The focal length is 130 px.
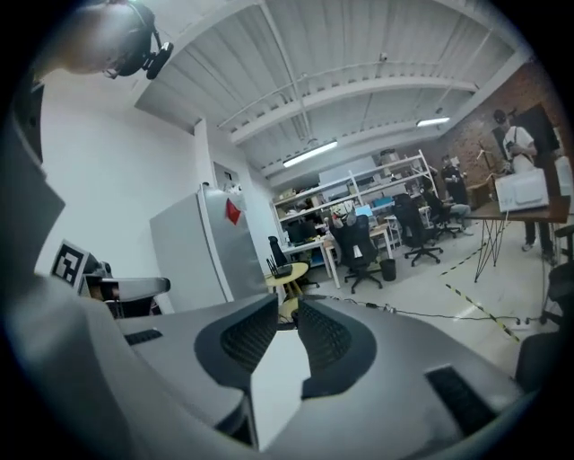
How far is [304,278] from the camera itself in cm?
272.1

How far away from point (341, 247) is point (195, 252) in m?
1.75

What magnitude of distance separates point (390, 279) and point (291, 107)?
291.9 cm

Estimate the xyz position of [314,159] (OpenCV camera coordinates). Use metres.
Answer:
(0.748, -1.929, 3.557)

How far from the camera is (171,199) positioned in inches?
41.43

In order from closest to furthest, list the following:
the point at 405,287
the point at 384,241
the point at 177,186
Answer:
the point at 177,186 → the point at 405,287 → the point at 384,241

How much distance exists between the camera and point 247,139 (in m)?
2.25

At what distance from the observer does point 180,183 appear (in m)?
1.18

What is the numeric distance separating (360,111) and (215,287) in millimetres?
3552

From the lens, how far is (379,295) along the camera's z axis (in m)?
1.47

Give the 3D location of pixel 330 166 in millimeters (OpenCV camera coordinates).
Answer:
(1243, -1787, 3672)

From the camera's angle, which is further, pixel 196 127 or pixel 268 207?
pixel 268 207

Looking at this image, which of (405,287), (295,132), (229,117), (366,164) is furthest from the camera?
(366,164)

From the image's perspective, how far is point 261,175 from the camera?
3544 mm

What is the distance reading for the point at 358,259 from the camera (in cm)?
169.1

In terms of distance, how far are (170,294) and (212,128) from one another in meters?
2.03

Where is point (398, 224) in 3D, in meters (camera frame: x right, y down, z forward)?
(2.254, -0.081, 2.324)

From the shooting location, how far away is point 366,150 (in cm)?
313.5

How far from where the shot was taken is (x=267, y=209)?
10.698ft

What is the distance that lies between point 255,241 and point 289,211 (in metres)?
1.81

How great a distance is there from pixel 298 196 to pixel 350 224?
6.104 feet

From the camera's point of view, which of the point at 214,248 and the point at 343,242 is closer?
the point at 214,248
